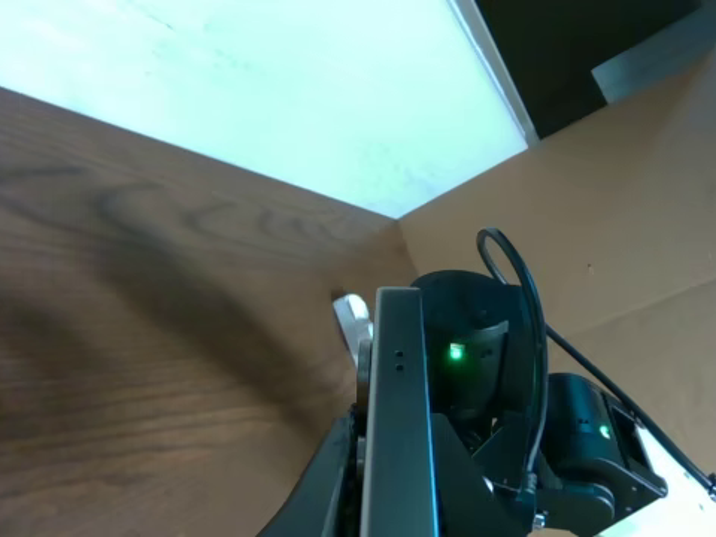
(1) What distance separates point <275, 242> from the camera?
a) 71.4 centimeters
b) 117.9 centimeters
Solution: a
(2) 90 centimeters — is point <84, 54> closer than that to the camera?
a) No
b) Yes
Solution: b
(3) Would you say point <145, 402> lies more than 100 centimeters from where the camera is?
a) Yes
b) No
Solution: b
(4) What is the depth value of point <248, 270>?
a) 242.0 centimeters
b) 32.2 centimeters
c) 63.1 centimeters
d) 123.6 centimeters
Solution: c
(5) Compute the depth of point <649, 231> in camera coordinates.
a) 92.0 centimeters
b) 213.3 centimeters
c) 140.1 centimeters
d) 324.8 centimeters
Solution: a
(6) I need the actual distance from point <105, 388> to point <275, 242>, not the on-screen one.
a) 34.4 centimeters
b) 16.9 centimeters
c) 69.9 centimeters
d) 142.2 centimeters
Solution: a
